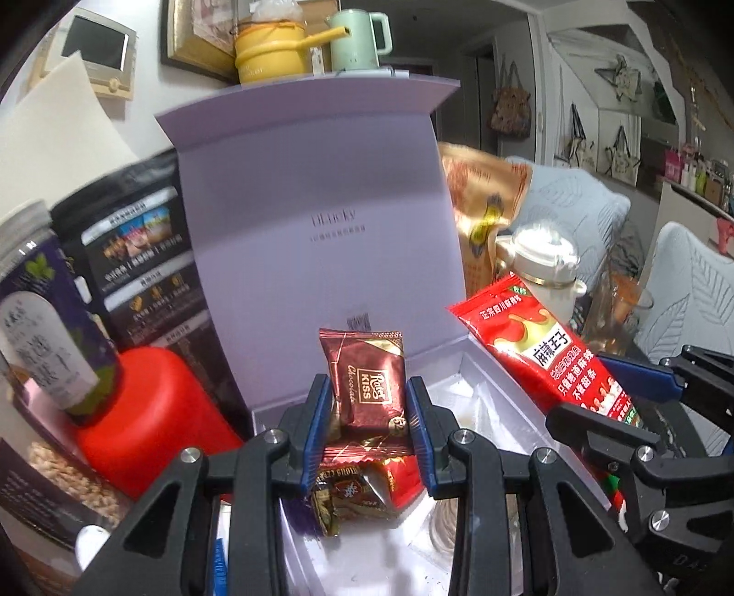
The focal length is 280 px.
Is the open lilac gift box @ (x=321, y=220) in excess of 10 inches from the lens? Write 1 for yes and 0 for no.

0

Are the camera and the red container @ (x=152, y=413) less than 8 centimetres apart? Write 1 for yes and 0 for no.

0

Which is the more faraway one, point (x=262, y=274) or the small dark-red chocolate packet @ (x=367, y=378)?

point (x=262, y=274)

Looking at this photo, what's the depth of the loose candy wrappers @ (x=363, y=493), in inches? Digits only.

6.7

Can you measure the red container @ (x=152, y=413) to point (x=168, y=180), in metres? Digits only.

0.165

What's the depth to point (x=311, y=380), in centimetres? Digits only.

22.6

